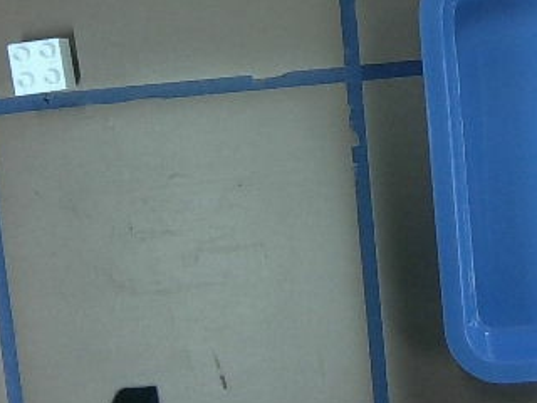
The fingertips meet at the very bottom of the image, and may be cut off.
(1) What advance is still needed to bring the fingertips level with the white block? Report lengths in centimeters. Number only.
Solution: 32.2
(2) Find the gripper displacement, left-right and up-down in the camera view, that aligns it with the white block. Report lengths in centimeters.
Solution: 19.1 to the left / 5.5 up
